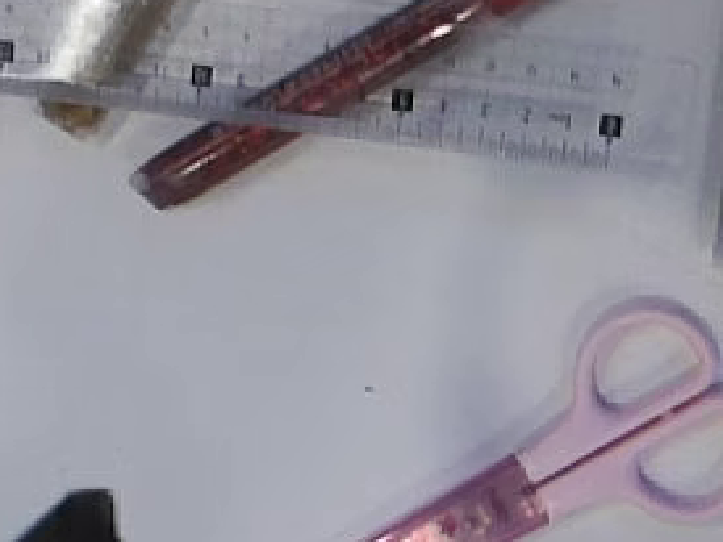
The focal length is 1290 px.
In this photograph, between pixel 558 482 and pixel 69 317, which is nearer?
pixel 558 482

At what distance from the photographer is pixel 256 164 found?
32.8 cm

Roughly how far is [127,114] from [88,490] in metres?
0.096

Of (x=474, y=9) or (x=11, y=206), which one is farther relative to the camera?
(x=11, y=206)

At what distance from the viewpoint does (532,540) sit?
314 millimetres

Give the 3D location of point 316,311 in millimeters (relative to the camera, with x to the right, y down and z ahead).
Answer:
(-11, 10, 325)

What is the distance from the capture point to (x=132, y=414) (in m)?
0.334

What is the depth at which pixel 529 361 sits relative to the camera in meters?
0.315

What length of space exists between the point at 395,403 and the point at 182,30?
106mm

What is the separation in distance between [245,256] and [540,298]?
0.075 m

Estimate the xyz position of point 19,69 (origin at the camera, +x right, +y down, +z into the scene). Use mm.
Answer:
(-84, -50, 327)

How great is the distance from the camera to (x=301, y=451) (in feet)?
1.067

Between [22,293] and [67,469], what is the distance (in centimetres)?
4.7

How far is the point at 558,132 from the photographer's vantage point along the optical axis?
0.299 m

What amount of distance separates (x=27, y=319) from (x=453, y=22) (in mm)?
133

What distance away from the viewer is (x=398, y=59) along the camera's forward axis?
308mm

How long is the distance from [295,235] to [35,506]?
9.7 centimetres

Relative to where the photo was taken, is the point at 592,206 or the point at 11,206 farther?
the point at 11,206

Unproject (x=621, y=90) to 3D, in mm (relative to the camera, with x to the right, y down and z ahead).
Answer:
(61, -42, 297)

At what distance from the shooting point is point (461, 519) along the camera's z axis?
312mm

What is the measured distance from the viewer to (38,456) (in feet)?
1.111
